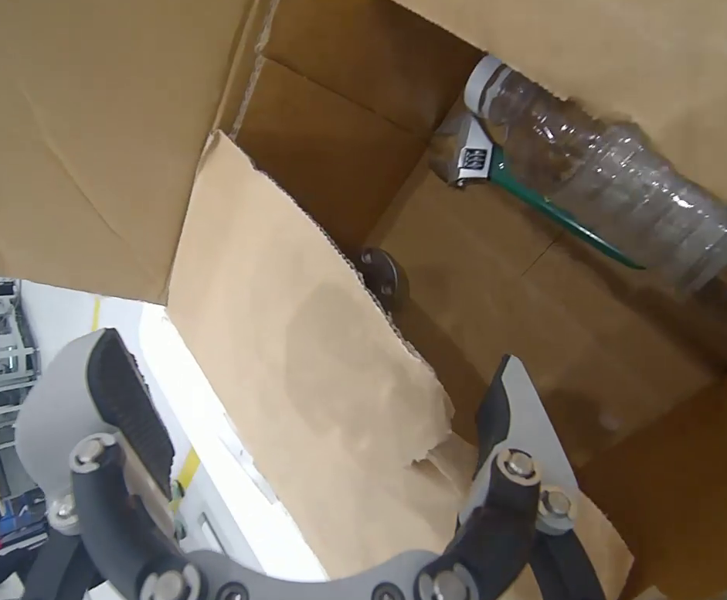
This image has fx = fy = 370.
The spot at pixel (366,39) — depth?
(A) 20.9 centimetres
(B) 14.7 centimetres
(A) 20.9 centimetres
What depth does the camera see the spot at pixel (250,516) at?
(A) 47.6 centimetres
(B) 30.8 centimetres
(A) 47.6 centimetres
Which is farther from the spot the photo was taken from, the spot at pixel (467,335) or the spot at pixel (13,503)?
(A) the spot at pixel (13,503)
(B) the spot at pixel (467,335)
(A) the spot at pixel (13,503)
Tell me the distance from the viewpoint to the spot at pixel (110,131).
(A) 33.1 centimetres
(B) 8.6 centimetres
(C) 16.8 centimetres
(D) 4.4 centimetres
(C) 16.8 centimetres
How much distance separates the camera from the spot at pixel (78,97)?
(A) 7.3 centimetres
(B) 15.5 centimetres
(B) 15.5 centimetres
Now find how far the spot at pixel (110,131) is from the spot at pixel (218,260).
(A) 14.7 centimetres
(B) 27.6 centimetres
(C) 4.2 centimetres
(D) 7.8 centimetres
(D) 7.8 centimetres
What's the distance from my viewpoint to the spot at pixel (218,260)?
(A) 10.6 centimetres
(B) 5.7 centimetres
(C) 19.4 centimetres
(C) 19.4 centimetres
